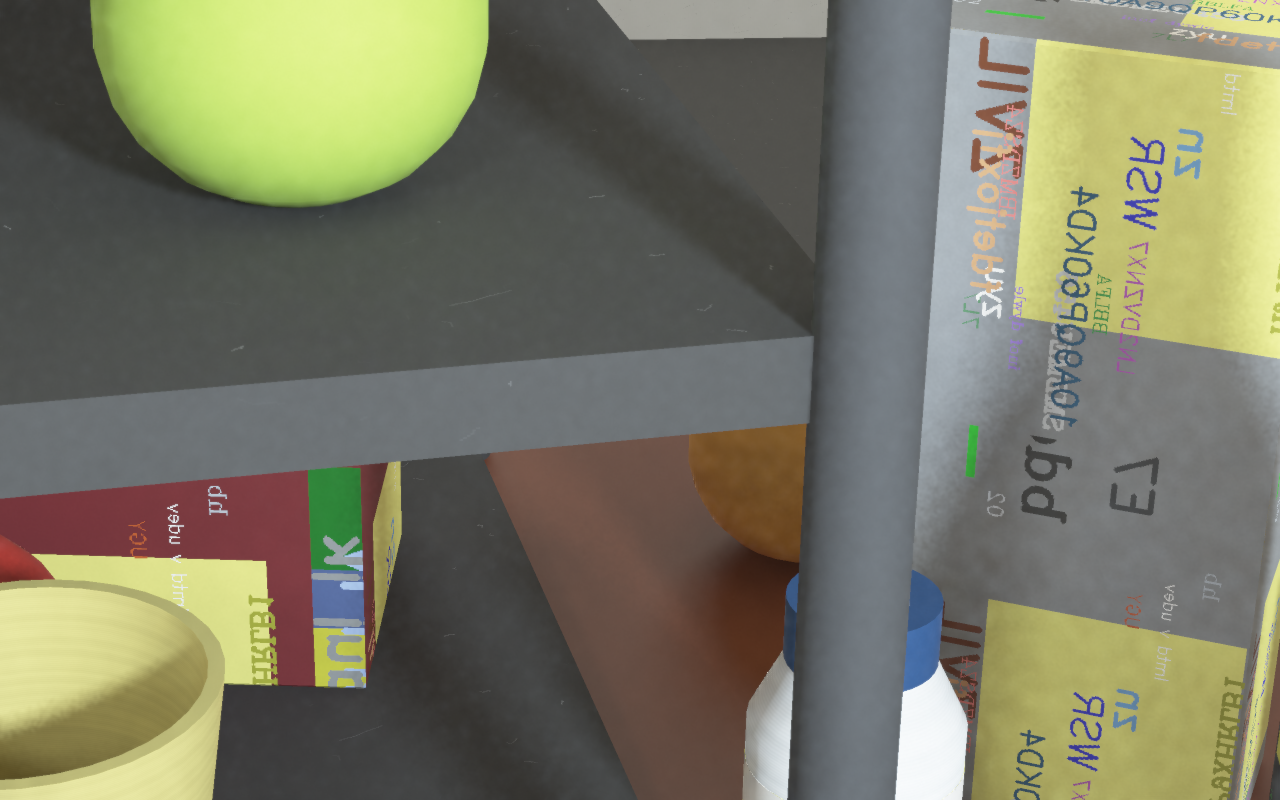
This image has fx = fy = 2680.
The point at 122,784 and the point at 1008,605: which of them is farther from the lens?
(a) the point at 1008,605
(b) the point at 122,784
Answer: a
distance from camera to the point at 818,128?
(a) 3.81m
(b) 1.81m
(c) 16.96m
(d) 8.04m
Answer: a
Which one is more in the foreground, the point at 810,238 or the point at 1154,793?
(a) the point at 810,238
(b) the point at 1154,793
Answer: b
